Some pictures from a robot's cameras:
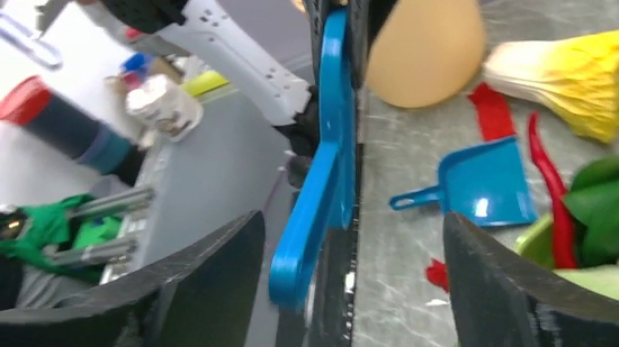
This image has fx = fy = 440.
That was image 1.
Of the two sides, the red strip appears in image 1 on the right.
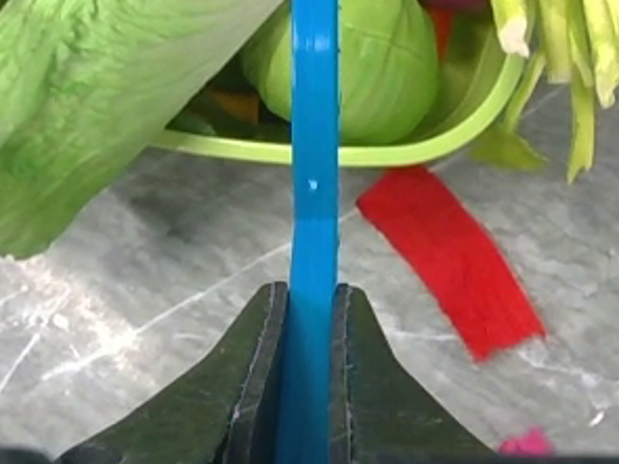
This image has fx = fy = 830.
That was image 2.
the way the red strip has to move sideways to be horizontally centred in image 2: left.
